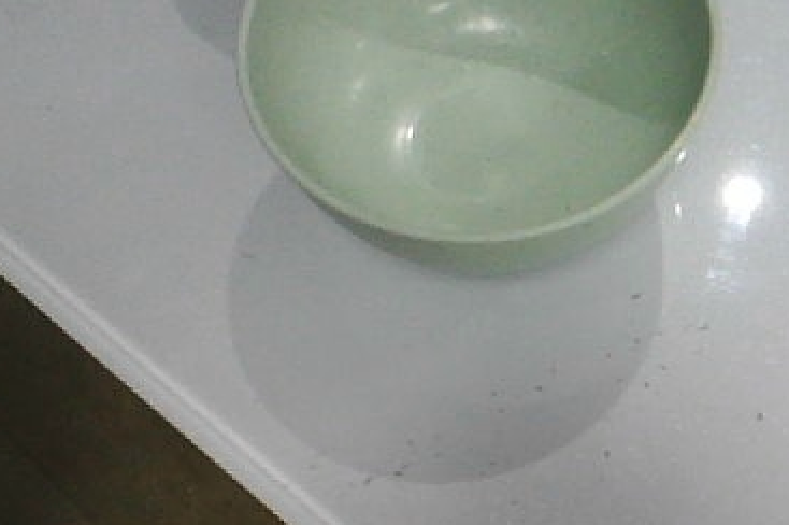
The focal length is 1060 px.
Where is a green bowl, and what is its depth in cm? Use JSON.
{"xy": [476, 57], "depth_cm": 35.2}
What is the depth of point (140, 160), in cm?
35.5
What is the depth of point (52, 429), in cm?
113.1
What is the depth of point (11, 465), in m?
1.115
